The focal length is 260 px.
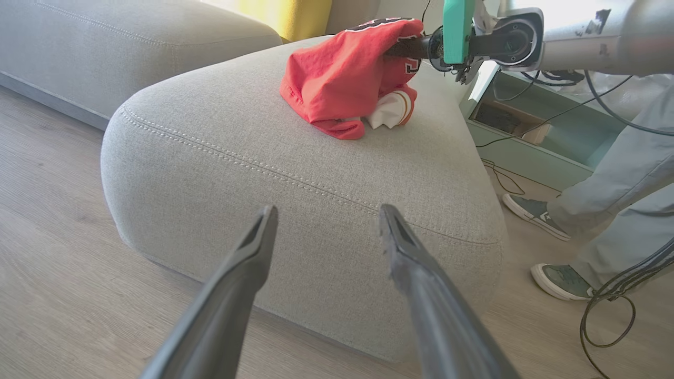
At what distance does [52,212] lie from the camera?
524mm

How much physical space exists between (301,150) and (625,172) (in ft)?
3.003

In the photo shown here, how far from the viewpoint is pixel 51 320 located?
383mm

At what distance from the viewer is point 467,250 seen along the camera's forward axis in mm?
275

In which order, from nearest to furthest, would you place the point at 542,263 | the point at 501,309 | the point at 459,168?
1. the point at 459,168
2. the point at 501,309
3. the point at 542,263

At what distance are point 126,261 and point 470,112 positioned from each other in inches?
56.53

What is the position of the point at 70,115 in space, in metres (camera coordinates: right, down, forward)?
(-0.787, -0.199, 0.737)

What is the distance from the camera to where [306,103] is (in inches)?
12.23

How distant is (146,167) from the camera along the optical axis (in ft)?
1.005

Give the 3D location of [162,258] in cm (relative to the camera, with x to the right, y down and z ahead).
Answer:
(-25.9, 11.6, 38.3)

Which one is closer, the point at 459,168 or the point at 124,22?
the point at 459,168

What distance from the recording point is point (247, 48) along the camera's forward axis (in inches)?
28.96

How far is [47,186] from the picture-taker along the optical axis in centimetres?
56.8

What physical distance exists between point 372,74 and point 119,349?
21.41 inches

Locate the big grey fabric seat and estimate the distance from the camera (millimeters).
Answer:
(295, 210), 280 millimeters

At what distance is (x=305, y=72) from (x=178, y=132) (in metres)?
0.170

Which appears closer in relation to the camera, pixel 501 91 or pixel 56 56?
pixel 56 56

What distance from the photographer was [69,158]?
651 mm
